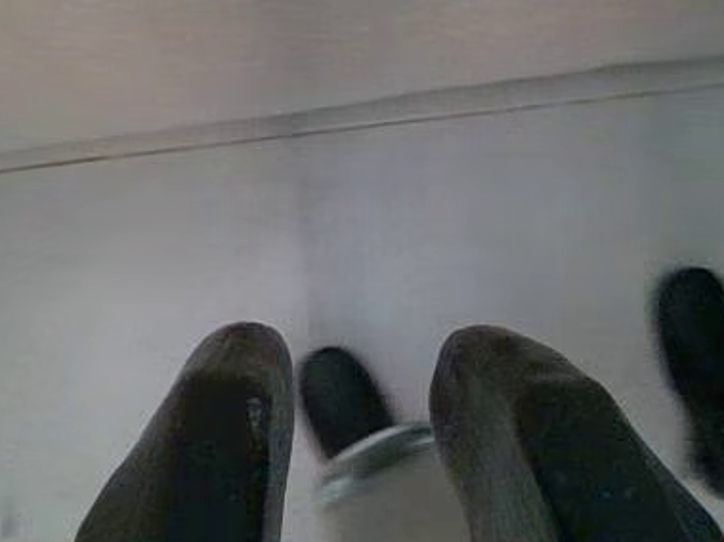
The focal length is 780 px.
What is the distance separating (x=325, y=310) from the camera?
0.66 m

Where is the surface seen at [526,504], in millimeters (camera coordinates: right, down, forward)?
(15, 21, 69)

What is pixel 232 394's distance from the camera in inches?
2.90

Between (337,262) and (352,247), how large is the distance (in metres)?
0.02

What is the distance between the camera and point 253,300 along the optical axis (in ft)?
2.17

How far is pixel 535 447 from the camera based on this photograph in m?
0.07

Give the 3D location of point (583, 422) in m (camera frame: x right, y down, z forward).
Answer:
(0.021, 0.014, 0.073)

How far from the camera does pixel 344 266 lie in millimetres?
667

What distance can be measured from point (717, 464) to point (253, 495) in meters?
0.69

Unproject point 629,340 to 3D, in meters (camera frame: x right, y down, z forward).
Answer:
(0.236, 0.063, 0.693)

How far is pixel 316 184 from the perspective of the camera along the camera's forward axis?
2.198 ft

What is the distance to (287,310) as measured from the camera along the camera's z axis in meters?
0.66

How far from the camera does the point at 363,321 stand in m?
0.66

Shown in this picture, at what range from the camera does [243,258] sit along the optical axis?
66.3 centimetres
